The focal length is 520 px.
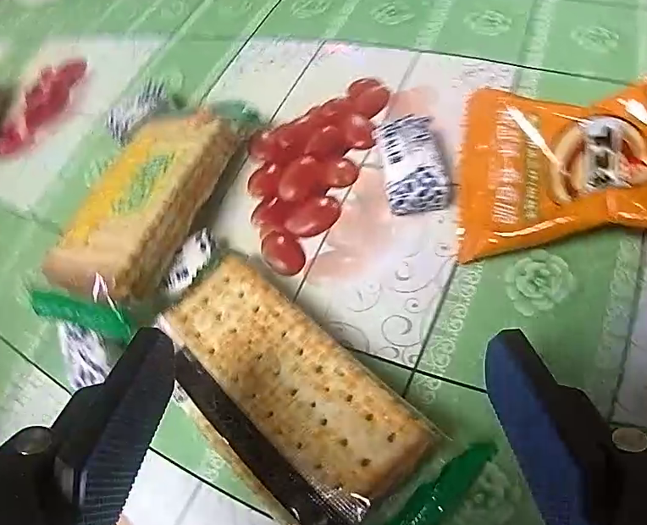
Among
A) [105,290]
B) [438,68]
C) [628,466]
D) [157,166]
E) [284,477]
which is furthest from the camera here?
[438,68]

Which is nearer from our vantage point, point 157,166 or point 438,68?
point 157,166

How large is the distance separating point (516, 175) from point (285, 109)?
10.8 cm

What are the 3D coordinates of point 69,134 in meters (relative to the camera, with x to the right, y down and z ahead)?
(-0.143, -0.068, 0.261)

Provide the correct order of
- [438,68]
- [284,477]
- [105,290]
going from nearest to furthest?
[284,477] < [105,290] < [438,68]

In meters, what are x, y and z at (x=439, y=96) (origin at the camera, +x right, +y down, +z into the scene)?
(0.048, -0.067, 0.201)

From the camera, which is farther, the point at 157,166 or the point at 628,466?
the point at 157,166

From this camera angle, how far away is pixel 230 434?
0.14 metres

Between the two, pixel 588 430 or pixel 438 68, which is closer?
pixel 588 430

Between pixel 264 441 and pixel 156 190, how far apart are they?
0.313 feet

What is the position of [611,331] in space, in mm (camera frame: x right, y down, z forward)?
(86, 23, 139)

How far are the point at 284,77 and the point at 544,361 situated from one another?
169mm

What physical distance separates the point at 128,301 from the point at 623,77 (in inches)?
8.17

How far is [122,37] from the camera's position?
11.89 inches

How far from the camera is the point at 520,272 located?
0.16 metres

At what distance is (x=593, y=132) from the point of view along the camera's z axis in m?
0.15

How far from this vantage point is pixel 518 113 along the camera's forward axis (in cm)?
16.4

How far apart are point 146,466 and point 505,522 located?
0.11 metres

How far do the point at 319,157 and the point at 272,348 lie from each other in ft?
0.28

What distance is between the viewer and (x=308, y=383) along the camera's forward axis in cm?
14.2

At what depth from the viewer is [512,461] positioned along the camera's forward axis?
13.1 centimetres

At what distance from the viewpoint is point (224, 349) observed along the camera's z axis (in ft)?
0.50

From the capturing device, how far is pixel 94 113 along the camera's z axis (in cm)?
26.4
